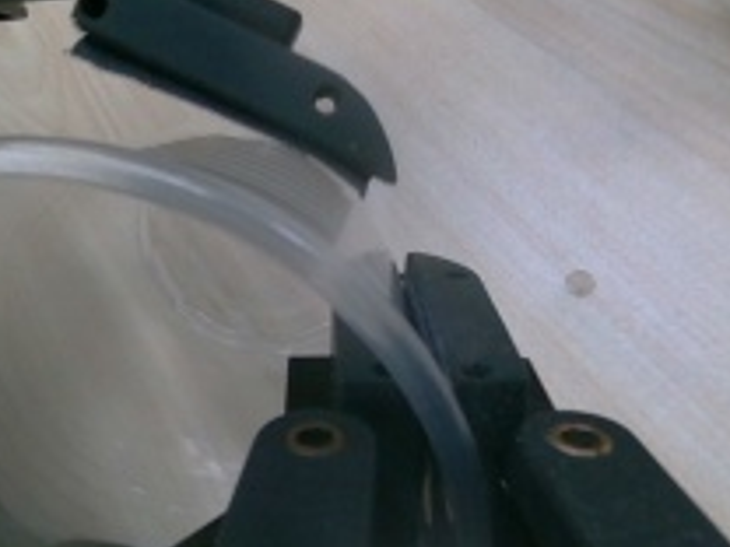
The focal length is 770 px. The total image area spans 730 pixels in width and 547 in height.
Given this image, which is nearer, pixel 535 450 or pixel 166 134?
pixel 535 450

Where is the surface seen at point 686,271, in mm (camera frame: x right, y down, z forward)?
(67, 0, 162)

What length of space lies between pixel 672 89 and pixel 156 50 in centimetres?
13.6

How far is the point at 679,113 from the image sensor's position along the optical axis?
0.581 feet

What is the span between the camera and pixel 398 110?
20.9 cm

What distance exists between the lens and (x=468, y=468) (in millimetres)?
80

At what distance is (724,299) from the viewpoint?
0.157 metres

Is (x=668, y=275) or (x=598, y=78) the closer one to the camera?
(x=668, y=275)

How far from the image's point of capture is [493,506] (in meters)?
0.080

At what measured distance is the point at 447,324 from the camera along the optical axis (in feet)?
0.296

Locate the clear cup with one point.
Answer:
(64, 412)

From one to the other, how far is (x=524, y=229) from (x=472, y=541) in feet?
0.361

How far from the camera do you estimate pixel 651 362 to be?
0.517 feet

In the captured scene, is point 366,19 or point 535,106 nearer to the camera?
point 535,106

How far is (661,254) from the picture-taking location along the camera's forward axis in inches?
6.52

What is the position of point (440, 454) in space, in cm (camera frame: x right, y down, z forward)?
(0.8, 1.9, 8.0)

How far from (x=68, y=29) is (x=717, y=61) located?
0.750 feet
